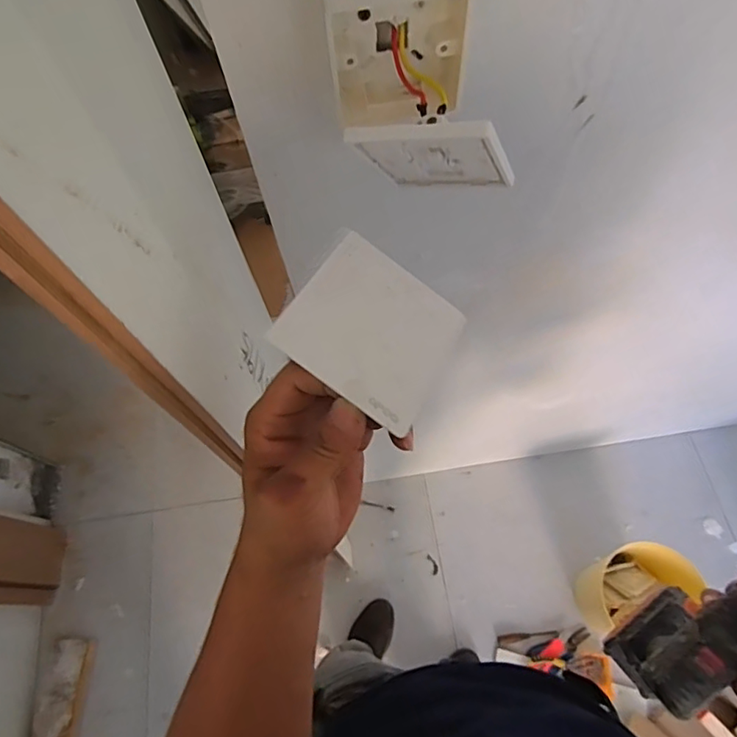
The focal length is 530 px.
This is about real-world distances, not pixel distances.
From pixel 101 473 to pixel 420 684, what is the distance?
1341 mm

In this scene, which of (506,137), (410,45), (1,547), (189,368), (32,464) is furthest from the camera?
(32,464)

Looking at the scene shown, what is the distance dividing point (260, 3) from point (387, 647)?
4.541ft

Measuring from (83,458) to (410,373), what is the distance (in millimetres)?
1516

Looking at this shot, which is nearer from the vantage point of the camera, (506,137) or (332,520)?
(332,520)

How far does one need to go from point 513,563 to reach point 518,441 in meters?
0.323

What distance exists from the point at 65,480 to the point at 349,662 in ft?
3.861

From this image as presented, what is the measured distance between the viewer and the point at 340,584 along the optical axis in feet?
4.551

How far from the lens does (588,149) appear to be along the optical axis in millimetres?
1221

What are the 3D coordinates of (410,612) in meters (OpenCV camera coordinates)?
(0.109, 0.627, 1.390)

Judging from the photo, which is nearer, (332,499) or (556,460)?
(332,499)

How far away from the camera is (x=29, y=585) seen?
4.524ft

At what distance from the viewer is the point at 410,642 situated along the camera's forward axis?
1.359m

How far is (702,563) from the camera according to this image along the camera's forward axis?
1400 millimetres

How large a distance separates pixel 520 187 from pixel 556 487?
0.819 m

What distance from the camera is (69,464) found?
1.526 metres

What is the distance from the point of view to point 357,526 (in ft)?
4.708

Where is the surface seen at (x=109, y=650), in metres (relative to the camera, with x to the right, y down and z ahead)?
(-0.670, 0.728, 1.394)

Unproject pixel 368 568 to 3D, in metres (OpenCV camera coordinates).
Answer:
(0.001, 0.525, 1.416)

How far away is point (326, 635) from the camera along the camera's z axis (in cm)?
136.7

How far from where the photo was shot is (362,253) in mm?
297

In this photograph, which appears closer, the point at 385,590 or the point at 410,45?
the point at 410,45

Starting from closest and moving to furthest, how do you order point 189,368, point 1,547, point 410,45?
1. point 189,368
2. point 410,45
3. point 1,547
